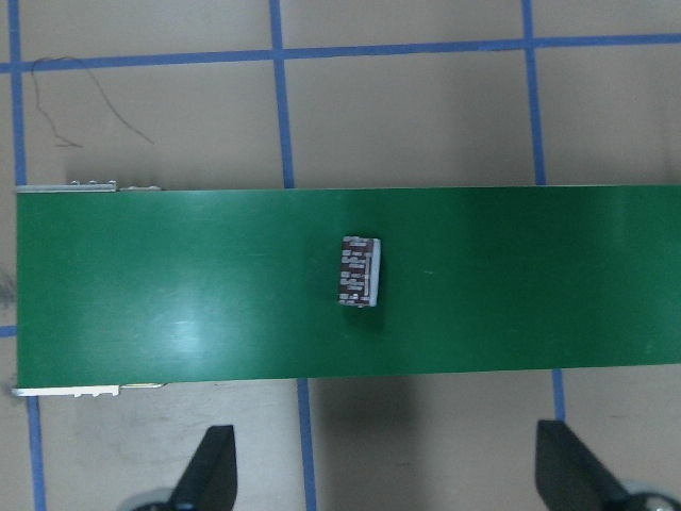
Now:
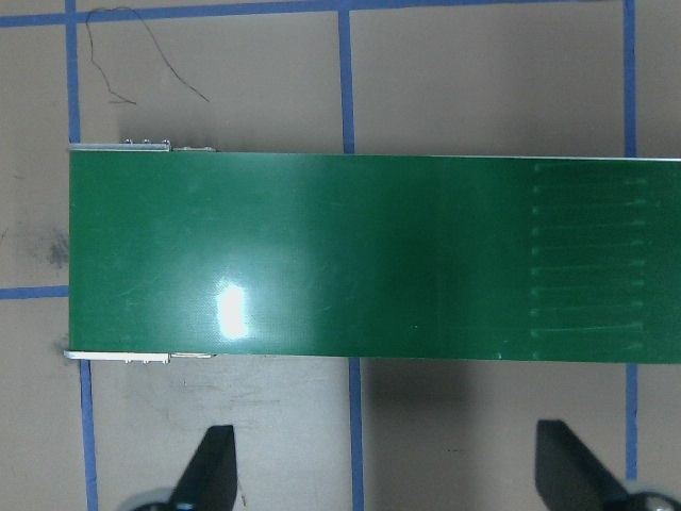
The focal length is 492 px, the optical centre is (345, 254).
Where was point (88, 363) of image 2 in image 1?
[37, 401]
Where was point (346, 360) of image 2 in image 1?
[295, 384]
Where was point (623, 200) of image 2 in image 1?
[532, 223]
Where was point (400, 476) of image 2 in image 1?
[351, 493]
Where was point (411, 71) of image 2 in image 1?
[343, 113]
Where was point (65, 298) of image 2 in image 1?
[12, 338]
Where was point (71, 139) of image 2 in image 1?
[17, 182]
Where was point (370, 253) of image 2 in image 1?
[312, 280]
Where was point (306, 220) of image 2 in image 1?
[251, 251]
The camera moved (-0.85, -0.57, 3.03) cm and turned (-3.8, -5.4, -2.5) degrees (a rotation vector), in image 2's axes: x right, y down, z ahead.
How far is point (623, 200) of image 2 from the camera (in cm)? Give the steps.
In image 1: (532, 223)
Lens distortion: small
Without the rotation = (532, 223) rotated by (3.8, 5.4, 2.5) degrees = (591, 198)
Shift in x = 591 − 623 = -32 px
Pixels from centre = 591 − 345 = 246 px
Depth = (focal length × move right − pixels from centre × move ahead) ÷ shift = (492 × (-0.85) − 246 × 3.03) ÷ (-32) = (-418.2 − 745.38) ÷ (-32) = -1163.58 ÷ (-32) = 36.4 cm
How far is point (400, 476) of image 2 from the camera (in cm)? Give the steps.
In image 1: (351, 493)
Lens distortion: small
Without the rotation = (351, 493) rotated by (3.8, 5.4, 2.5) degrees = (387, 456)
Shift in y = 456 − 476 = -20 px
Pixels from centre = 456 − 254 = 202 px
Depth = (focal length × move down − pixels from centre × move ahead) ÷ shift = (492 × (-0.57) − 202 × 3.03) ÷ (-20) = (-280.44 − 612.06) ÷ (-20) = -892.5 ÷ (-20) = 44.6 cm
